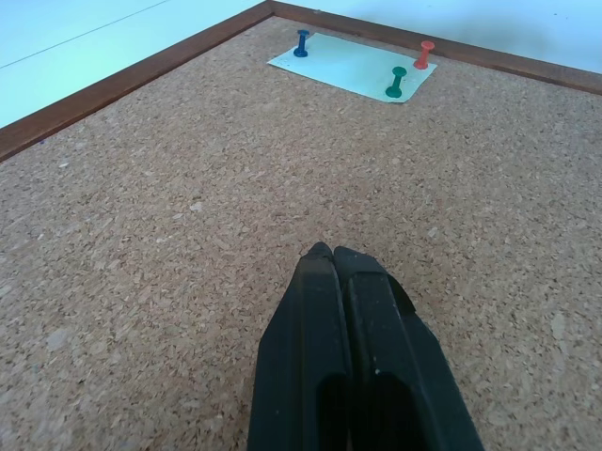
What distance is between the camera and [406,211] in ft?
0.401

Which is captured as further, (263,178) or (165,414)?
(263,178)

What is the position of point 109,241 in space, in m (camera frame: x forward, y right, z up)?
(0.113, -0.058, -0.004)

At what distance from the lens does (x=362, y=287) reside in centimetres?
7.4

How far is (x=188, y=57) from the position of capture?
0.196m

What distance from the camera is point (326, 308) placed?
69 millimetres

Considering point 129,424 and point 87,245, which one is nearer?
point 129,424

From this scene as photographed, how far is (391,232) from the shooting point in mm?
116

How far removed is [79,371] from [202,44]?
18.2 cm

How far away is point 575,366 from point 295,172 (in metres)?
0.099

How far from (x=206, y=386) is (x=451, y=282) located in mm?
71

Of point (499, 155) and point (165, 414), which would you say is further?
point (499, 155)

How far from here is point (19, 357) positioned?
8.9cm

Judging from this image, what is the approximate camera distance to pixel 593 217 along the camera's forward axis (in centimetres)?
12.1

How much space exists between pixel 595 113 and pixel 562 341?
0.126 m

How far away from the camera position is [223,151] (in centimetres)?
14.3

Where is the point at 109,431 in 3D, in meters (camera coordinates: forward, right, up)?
(0.078, -0.041, -0.044)

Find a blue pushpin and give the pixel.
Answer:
(301, 42)
